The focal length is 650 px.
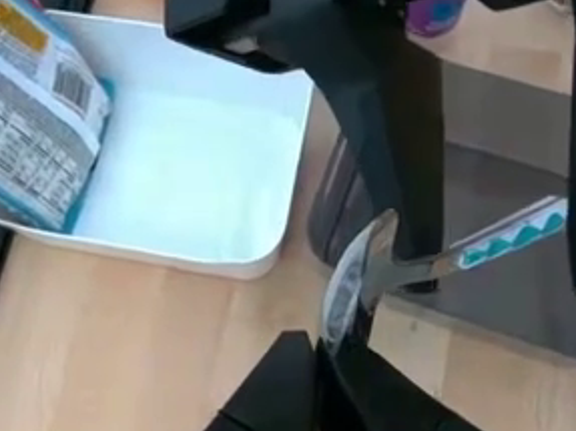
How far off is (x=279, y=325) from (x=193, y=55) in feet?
0.592

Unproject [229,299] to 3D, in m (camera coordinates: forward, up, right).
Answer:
(0.417, -0.055, -0.038)

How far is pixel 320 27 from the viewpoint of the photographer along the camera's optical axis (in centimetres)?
16.2

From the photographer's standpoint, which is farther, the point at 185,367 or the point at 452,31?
the point at 452,31

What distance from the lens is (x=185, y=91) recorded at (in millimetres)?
451

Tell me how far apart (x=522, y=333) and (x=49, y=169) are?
0.998 feet

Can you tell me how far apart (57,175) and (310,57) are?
0.878 ft

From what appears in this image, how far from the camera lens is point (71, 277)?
16.73 inches

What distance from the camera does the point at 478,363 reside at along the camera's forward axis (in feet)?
1.317

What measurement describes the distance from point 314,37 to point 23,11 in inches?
10.28

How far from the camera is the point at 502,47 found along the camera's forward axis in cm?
46.8

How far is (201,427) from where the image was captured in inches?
15.46

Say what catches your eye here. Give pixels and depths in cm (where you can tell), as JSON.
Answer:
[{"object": "white tray", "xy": [199, 173], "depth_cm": 44.2}, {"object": "teal-patterned handle", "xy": [494, 241]}, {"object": "blue packet", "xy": [19, 101], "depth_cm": 35.4}]

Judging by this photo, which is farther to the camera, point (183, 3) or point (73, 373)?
point (73, 373)

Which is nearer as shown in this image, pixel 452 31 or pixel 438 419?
pixel 438 419

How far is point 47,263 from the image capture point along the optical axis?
0.428 meters

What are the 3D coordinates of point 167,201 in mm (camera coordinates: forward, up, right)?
(436, 9, -82)

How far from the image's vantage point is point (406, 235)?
0.508 feet
